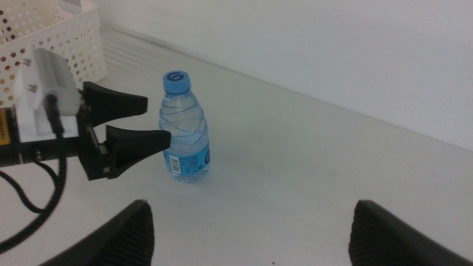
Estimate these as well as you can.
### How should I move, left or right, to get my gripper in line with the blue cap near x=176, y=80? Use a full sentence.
The blue cap near x=176, y=80 is positioned to the gripper's left.

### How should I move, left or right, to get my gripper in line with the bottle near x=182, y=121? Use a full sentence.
The bottle near x=182, y=121 is positioned to the gripper's left.

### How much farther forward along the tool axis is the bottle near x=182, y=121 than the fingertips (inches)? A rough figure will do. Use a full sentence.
The axial distance from the jaws to the bottle near x=182, y=121 is 12 inches.

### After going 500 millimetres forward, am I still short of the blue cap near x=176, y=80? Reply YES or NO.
NO

